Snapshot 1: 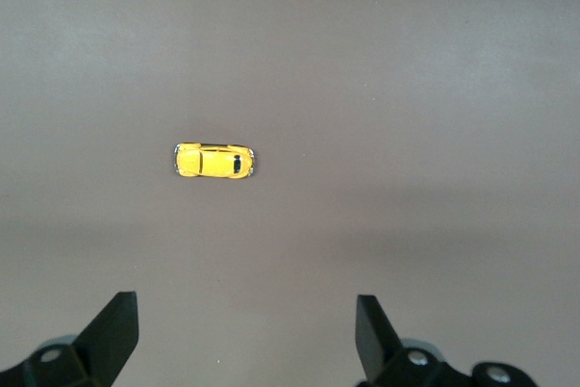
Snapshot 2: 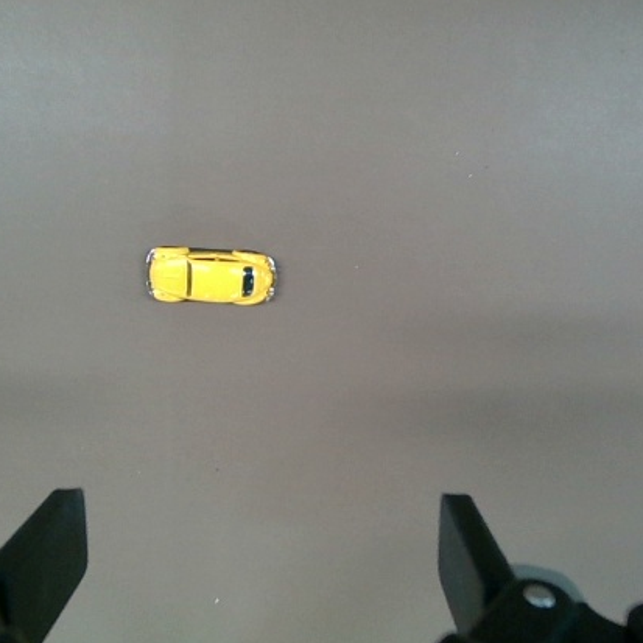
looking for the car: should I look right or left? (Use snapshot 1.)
left
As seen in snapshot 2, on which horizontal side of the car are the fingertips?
right
